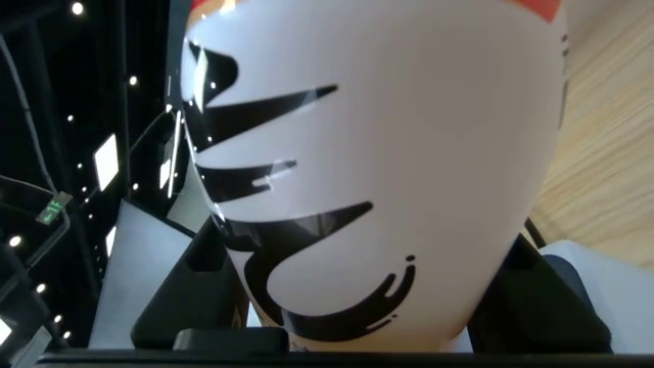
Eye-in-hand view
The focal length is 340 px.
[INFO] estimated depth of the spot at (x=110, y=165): 326 centimeters.
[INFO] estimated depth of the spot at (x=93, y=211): 322 centimeters.
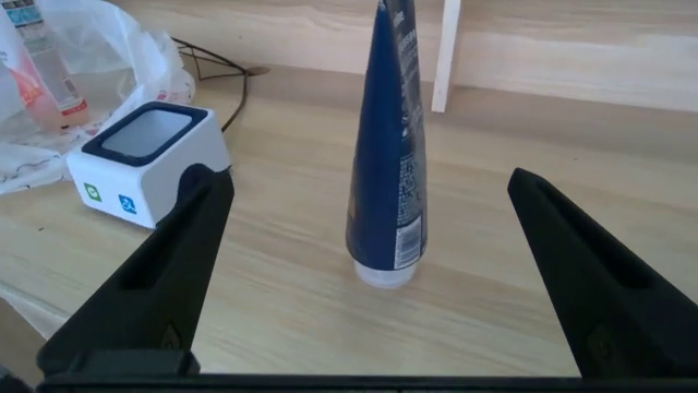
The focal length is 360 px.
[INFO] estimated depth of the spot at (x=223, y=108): 54 centimeters.
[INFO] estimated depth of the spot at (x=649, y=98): 46 centimeters.
